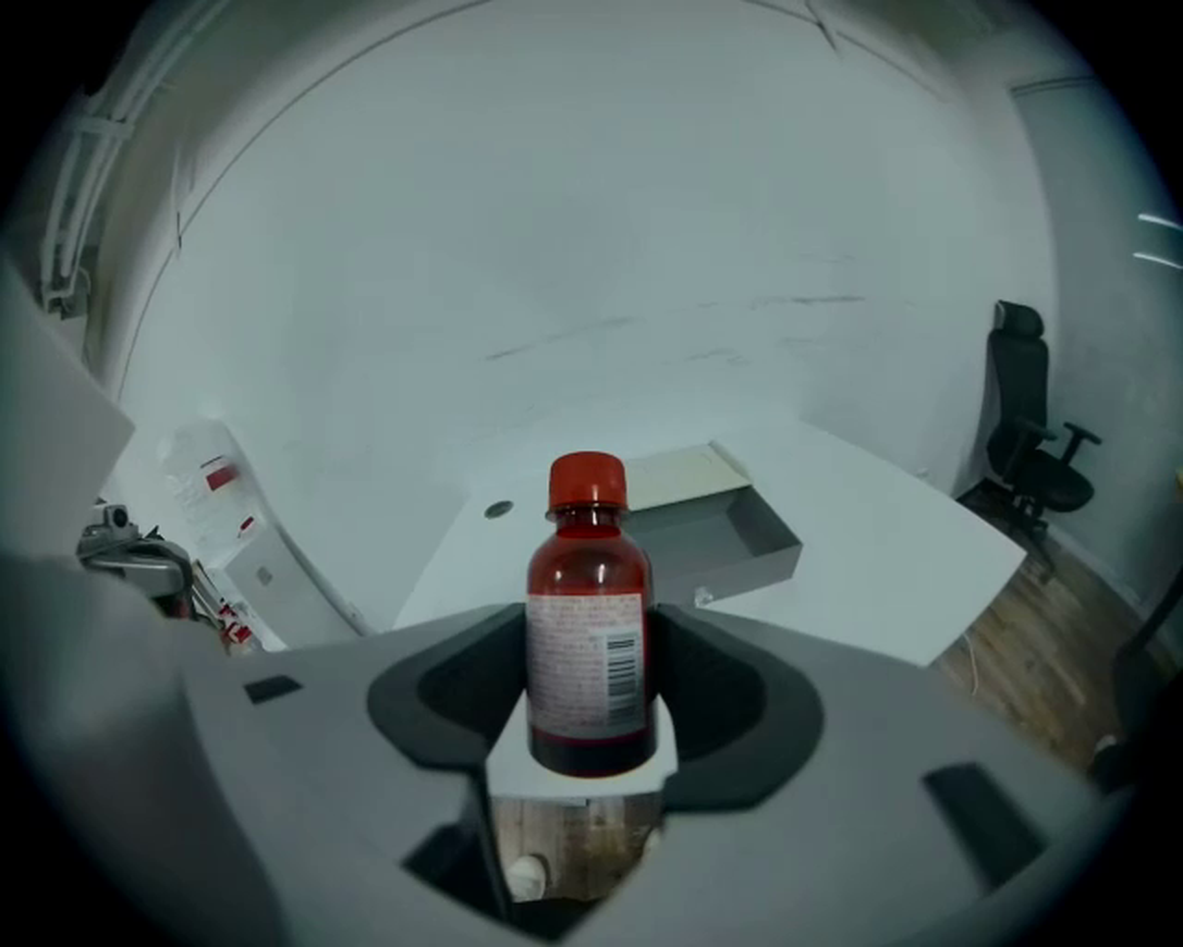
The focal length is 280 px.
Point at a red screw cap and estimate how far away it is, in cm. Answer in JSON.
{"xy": [588, 483], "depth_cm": 9.5}
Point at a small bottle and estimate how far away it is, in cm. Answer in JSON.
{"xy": [588, 637], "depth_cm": 7.3}
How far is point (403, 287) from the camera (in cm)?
45.9
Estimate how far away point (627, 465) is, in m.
0.43
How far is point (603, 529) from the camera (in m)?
0.09
